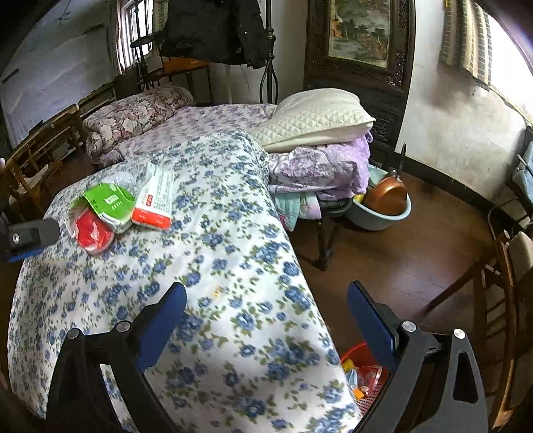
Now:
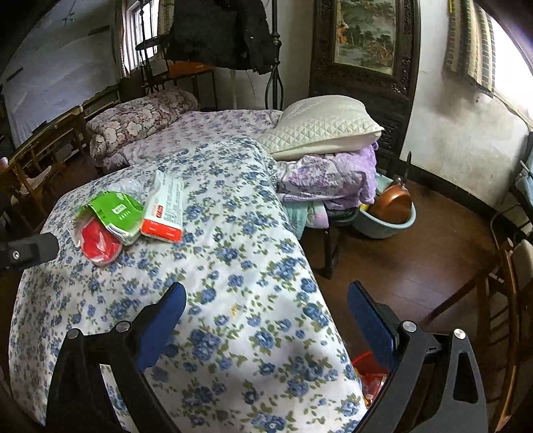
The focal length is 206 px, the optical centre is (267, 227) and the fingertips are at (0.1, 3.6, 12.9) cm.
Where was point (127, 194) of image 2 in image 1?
[120, 186]
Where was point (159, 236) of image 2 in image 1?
[149, 224]
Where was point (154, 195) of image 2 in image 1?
[145, 186]
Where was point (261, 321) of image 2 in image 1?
[242, 303]
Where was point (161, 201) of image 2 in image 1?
[151, 191]
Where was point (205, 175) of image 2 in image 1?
[195, 166]
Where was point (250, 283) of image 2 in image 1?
[233, 266]
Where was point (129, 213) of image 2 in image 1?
[121, 203]
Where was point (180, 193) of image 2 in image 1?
[170, 183]
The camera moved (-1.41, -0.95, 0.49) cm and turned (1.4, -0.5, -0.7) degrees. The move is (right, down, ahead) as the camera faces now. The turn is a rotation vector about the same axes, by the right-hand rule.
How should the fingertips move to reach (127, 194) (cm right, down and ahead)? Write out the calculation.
Same point in image 1: (120, 186)
Lens distortion: too large to triangulate
Depth by eye: about 20.7 cm
Right of the camera: about -17.1 cm
Down from the camera: about -4.0 cm
From the fingertips = (right, down, depth) - fingertips = (-17.1, -4.0, 20.7) - (0.1, 3.6, 12.9) = (-17.2, -7.6, 7.8) cm
Is that point where the fingertips would close? no
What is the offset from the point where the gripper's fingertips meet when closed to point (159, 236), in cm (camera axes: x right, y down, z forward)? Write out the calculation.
Same point in image 1: (149, 224)
Lens distortion: too large to triangulate
Depth by eye: about 19.3 cm
Right of the camera: about -11.2 cm
Down from the camera: about 1.0 cm
From the fingertips = (right, down, depth) - fingertips = (-11.2, 1.0, 19.3) - (0.1, 3.6, 12.9) = (-11.3, -2.6, 6.4) cm
Is that point where the fingertips would close? no
